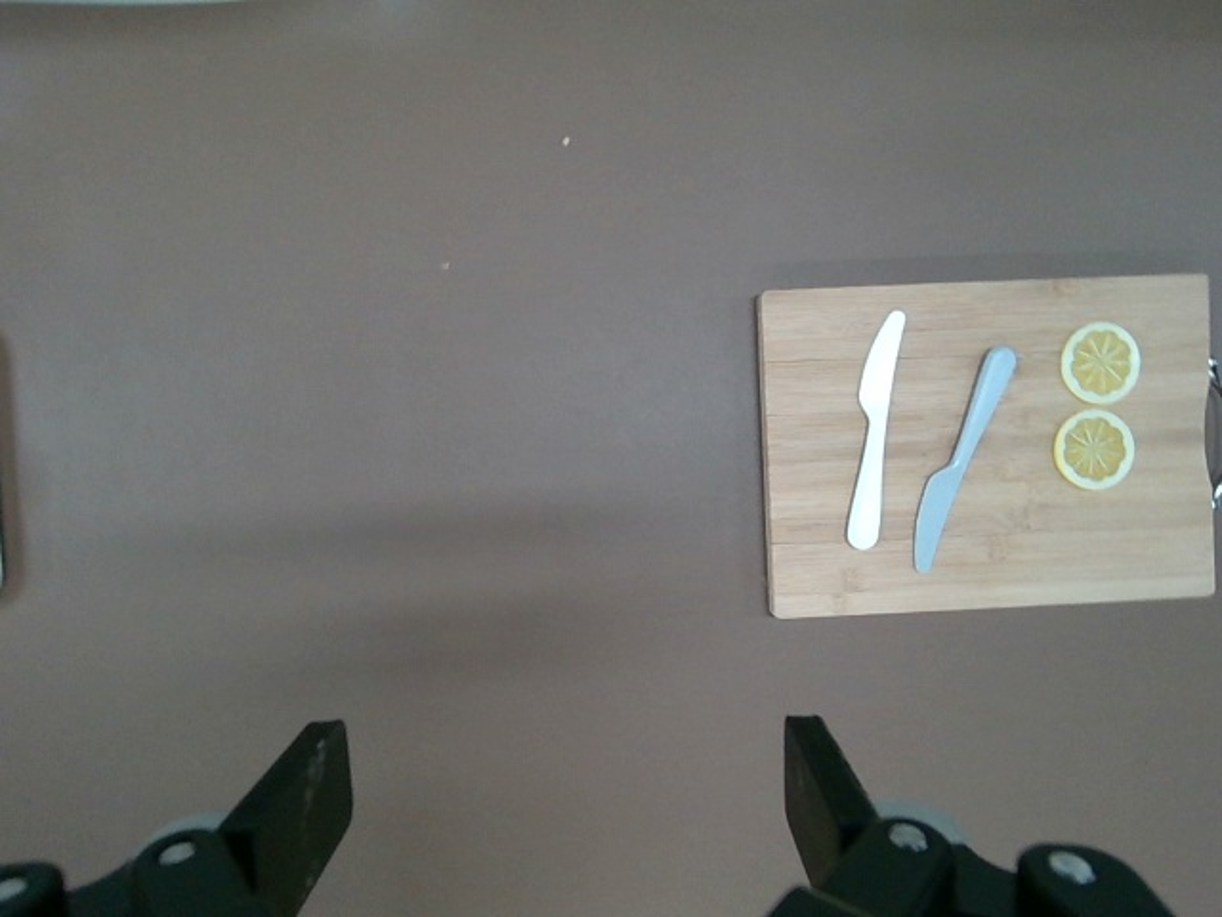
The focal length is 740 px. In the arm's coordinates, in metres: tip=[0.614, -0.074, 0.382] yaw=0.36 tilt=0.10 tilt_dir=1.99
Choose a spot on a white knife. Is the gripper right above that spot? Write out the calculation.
White knife: pixel (884, 352)
Spot straight below the gripper: (599, 536)
Offset right in the image ≈ 0.206 m
Offset up in the image ≈ 0.131 m
Image right, in the arm's axes = (cos(yaw), sin(yaw)) = (cos(0.36), sin(0.36)) = (0.936, 0.352)
Image up, in the arm's axes = (-sin(yaw), cos(yaw)) = (-0.352, 0.936)
Move = offset right × image right + offset up × image up = 0.206 × (0.936, 0.352) + 0.131 × (-0.352, 0.936) = (0.147, 0.195) m
Target = tip + move = (0.614, -0.074) + (0.147, 0.195) = (0.761, 0.121) m
Distance to move = √(0.147² + 0.195²) = 0.244 m
Lined up (within 0.02 m)? 0.244 ≥ 0.02, so no
